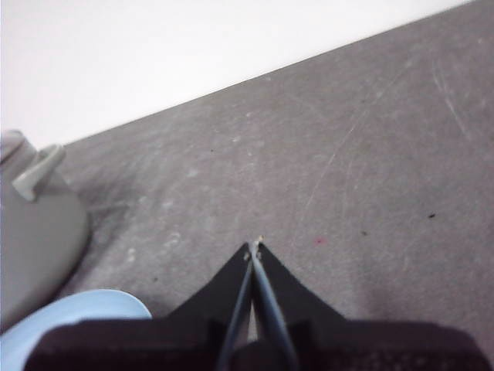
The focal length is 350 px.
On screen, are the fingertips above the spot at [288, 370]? Yes.
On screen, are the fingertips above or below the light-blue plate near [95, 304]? Above.
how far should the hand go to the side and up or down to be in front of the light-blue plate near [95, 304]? Left: 13.7 centimeters; down: 13.6 centimeters.
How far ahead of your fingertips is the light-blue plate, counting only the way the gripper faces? 13.2 centimeters.
